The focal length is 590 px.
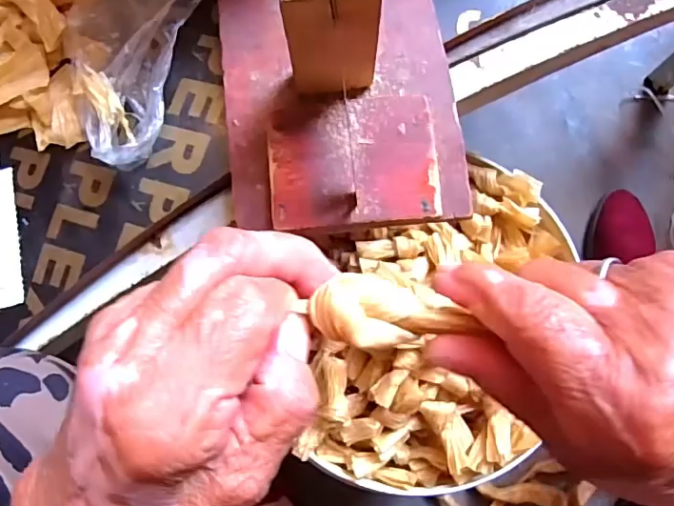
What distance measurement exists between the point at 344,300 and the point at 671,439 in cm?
9.5

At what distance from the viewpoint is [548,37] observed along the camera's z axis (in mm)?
332

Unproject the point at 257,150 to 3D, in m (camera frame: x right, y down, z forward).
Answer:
(-0.040, -0.053, 0.296)

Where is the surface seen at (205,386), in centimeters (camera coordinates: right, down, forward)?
(-3.2, 3.2, 13.7)

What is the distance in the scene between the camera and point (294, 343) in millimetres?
168

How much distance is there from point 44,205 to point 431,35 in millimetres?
235

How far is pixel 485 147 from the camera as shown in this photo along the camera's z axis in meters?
0.717

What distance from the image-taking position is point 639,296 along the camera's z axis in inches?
5.56

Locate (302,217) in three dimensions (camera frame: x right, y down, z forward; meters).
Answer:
(-0.016, -0.017, 0.280)

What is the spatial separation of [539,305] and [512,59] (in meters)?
0.234

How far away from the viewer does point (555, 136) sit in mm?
708

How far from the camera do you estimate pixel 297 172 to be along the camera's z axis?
11.12 inches

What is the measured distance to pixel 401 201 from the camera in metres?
0.280

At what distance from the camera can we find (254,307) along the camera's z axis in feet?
0.490

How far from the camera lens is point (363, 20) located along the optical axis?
228 mm
